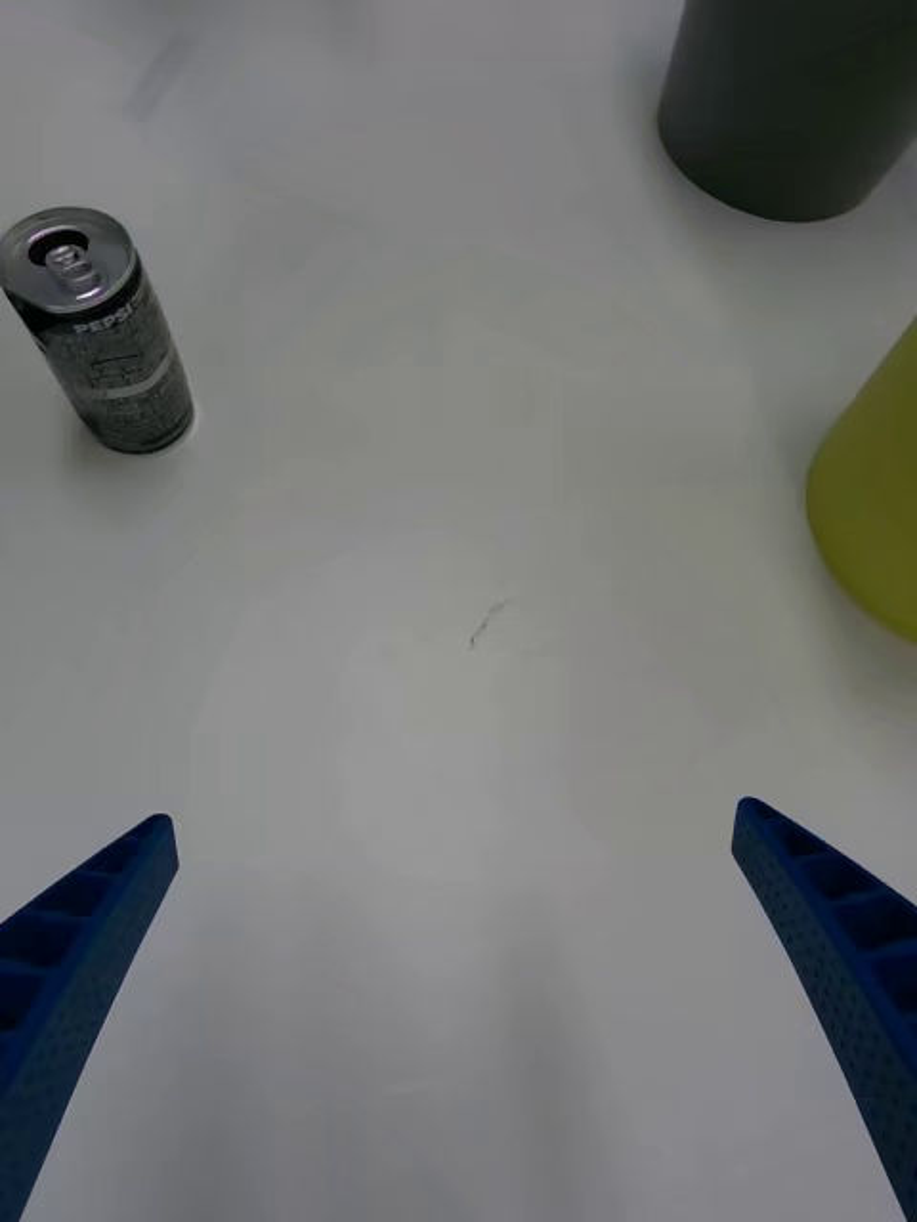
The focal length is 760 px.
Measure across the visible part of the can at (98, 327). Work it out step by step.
Actual size ≈ 10.8 cm
Endpoints: (41, 213), (159, 450)
Size in the image = √((159 - 41)² + (450 - 213)²) = 265 px
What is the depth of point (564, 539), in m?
0.371
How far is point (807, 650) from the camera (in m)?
0.367
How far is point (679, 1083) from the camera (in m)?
0.291
